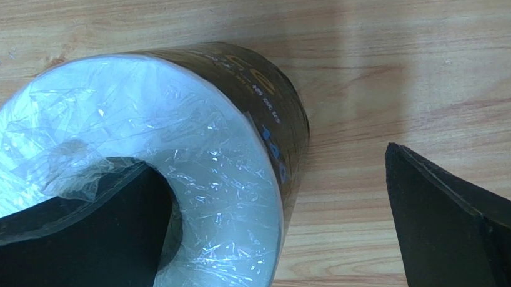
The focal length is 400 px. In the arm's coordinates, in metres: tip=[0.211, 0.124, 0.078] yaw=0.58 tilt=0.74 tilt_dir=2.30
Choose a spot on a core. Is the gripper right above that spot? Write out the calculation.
Core: at (168, 128)
Spot straight below the gripper: (279, 154)
Gap right in the picture ~ -0.024 m
Gap up in the picture ~ 0.018 m
Picture right, in the arm's axes = (cos(yaw), sin(yaw)) = (cos(0.58), sin(0.58)) = (0.836, 0.548)
Picture up, in the arm's axes = (-sin(yaw), cos(yaw)) = (-0.548, 0.836)
Move = gap right * picture right + gap up * picture up = -0.024 * (0.836, 0.548) + 0.018 * (-0.548, 0.836) = (-0.030, 0.002) m
New position = tip + move = (0.211, 0.124) + (-0.030, 0.002) = (0.181, 0.126) m
Length of the move = sqrt((-0.030)**2 + 0.002**2) = 0.030 m
Lined up (within 0.02 m)? 0.030 >= 0.02, so no
